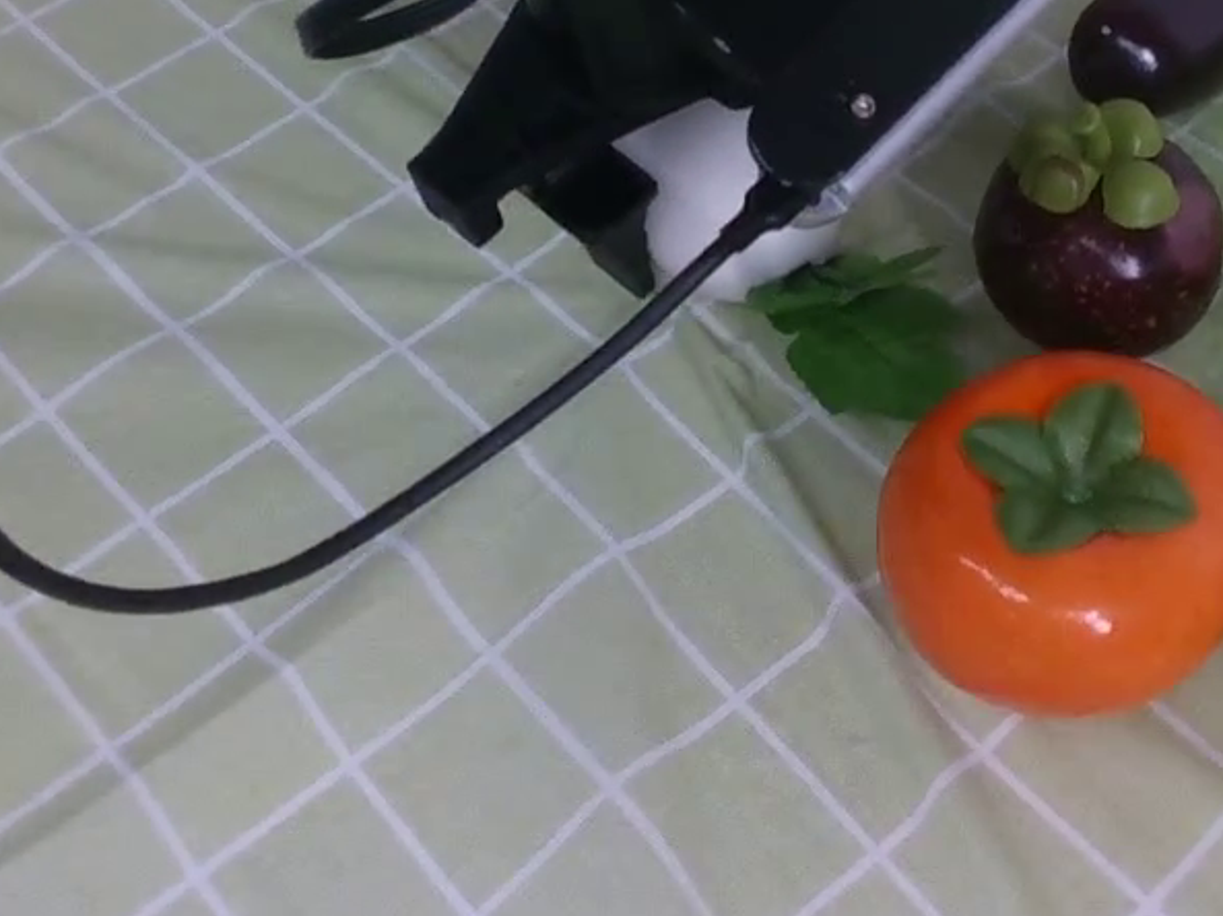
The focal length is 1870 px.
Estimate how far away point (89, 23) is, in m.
0.60
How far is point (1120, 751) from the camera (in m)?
0.43
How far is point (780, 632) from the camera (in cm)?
44.8
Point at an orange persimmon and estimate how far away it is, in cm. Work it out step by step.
Location: (1067, 492)
Endpoints: (1071, 351), (1071, 714)
Size in the image = 714 − 351 = 363 px
Actual size ≈ 8.2 cm
Distance from the camera = focal length × actual size / size in the image = 1870 × 8.2 / 363 = 42.2 cm
